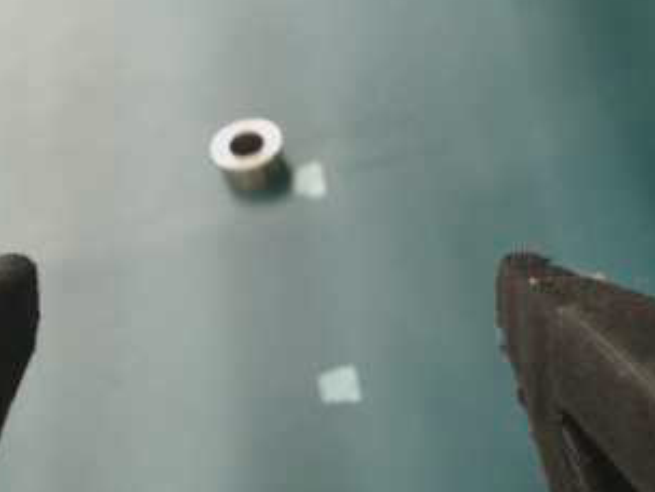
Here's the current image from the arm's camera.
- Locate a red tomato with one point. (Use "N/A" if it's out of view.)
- N/A
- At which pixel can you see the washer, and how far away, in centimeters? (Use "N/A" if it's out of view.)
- (x=244, y=149), 50.4 cm
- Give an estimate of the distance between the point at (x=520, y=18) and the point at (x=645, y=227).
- 11.4 cm
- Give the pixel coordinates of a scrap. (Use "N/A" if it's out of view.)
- (x=339, y=387)
